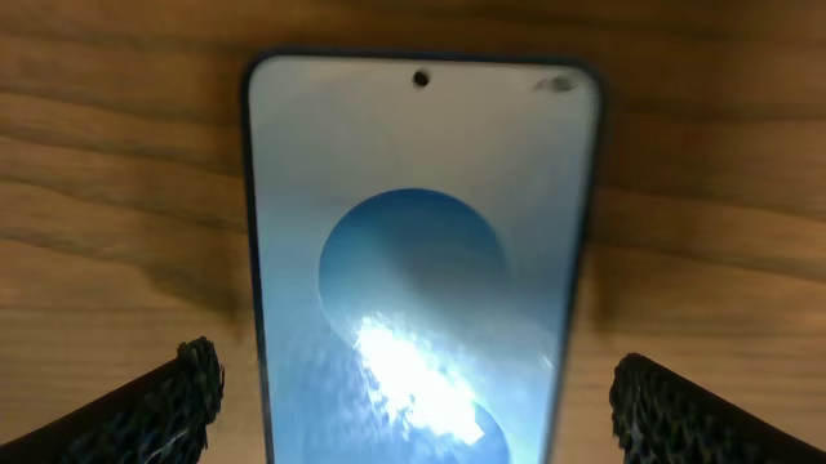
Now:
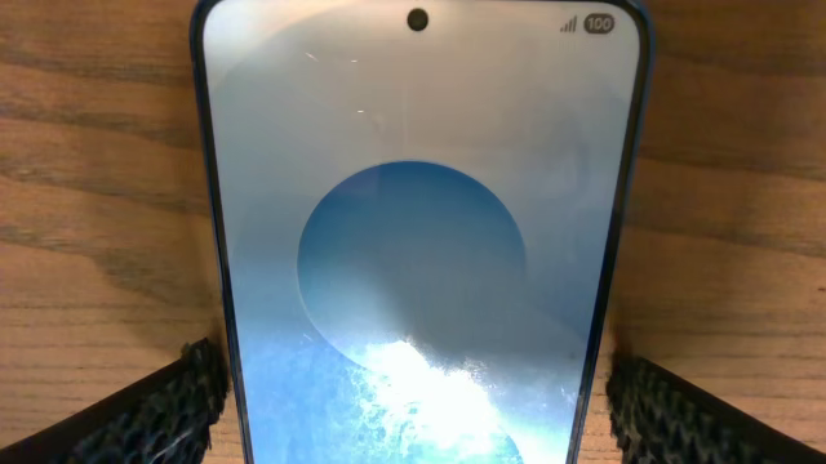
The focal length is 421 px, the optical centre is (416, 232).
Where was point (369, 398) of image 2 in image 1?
[375, 388]
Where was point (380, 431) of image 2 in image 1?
[384, 416]
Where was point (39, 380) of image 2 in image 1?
[86, 375]
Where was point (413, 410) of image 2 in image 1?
[412, 398]
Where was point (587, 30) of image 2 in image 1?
[555, 88]
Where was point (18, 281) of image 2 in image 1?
[75, 287]
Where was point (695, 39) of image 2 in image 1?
[642, 93]
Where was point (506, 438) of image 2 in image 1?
[494, 427]
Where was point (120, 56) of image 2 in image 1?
[176, 101]
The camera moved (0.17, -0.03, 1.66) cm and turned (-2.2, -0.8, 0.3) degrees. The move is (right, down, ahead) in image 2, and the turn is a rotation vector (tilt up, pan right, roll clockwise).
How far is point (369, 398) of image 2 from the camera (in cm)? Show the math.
Match in image 1: (375, 388)
Lens distortion: small
Without the rotation = (375, 388) rotated by (2.2, 0.8, -0.3) degrees = (382, 370)
Disparity in y = 370 - 398 = -28 px
Pixels from centre = 370 - 232 = 138 px
Depth = (focal length × move down - pixels from centre × move ahead) / disparity = (421 × (-0.03) - 138 × 1.66) / (-28) = (-12.63 - 229.08) / (-28) = -241.71 / (-28) = 8.6 cm
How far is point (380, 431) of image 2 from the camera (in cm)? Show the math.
Match in image 1: (384, 416)
Lens distortion: small
Without the rotation = (384, 416) rotated by (2.2, 0.8, -0.3) degrees = (391, 397)
Disparity in y = 397 - 431 = -34 px
Pixels from centre = 397 - 232 = 165 px
Depth = (focal length × move down - pixels from centre × move ahead) / disparity = (421 × (-0.03) - 165 × 1.66) / (-34) = (-12.63 - 273.9) / (-34) = -286.53 / (-34) = 8.4 cm
